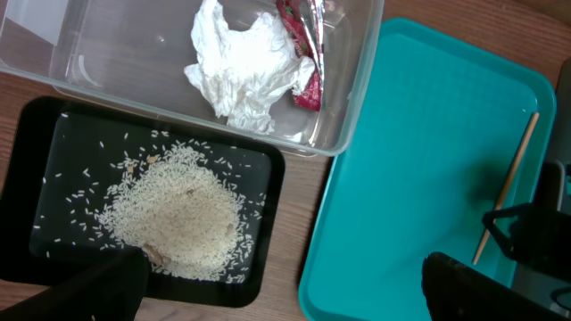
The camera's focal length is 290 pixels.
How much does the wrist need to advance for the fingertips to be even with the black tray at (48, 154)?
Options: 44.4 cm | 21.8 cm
21.8 cm
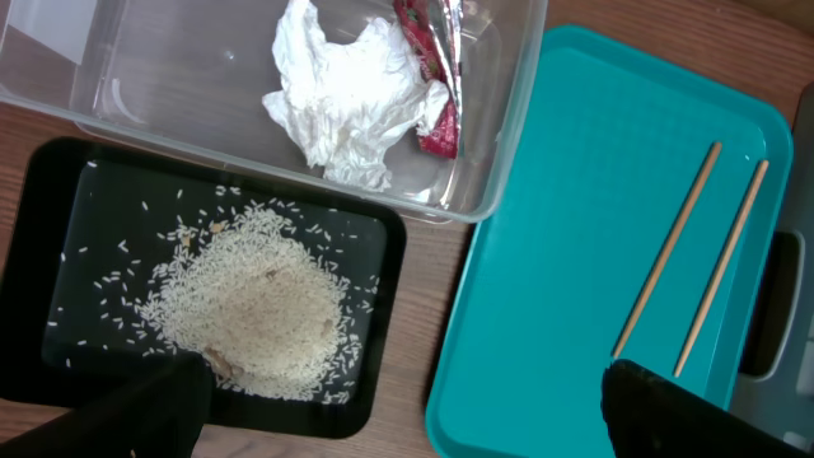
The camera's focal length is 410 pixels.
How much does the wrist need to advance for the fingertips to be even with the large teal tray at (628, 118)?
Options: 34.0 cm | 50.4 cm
34.0 cm
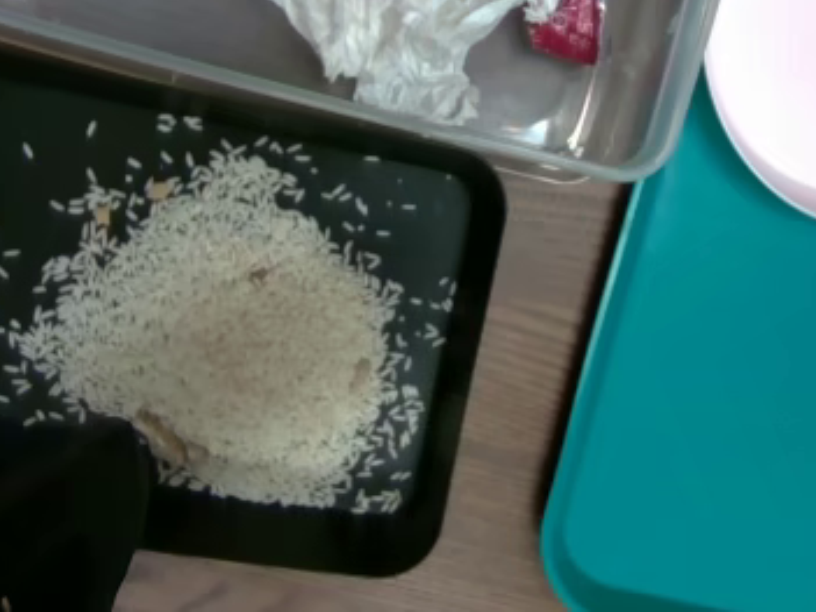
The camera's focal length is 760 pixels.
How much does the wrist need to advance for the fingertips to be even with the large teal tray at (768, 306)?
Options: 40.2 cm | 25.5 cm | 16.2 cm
25.5 cm
